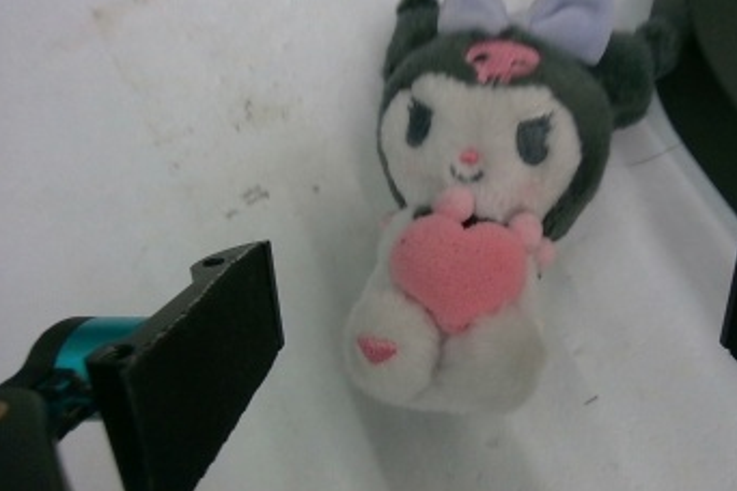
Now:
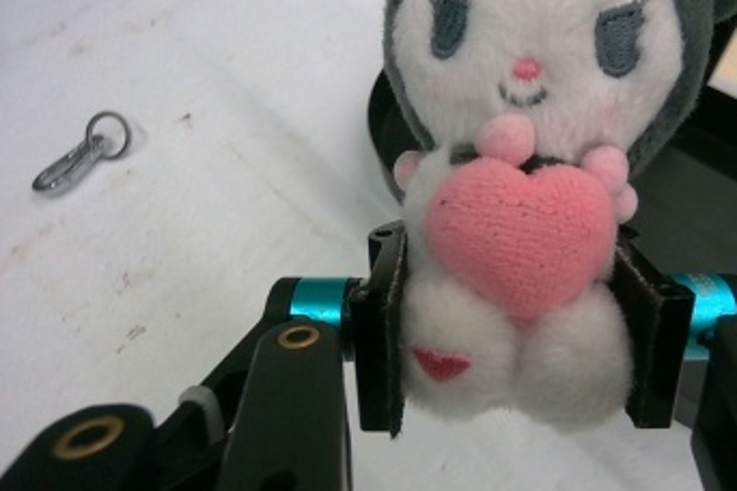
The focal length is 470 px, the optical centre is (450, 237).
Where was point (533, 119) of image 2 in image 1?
moved
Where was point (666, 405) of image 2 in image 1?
on the gripper
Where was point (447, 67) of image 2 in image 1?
moved
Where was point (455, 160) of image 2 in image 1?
on the gripper
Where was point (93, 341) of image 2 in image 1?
[195, 189]
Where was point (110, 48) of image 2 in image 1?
out of view
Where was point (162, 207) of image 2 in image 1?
[311, 13]
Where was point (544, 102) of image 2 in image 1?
moved
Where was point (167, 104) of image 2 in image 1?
out of view
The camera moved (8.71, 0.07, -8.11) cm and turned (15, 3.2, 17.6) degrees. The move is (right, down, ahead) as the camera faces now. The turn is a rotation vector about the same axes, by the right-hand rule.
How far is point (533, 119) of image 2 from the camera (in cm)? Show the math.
In image 1: it moved, so can't triangulate
Depth ≈ 6.6 cm
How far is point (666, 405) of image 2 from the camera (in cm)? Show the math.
In image 1: it moves with the camera, so can't triangulate
Depth ≈ 7.5 cm
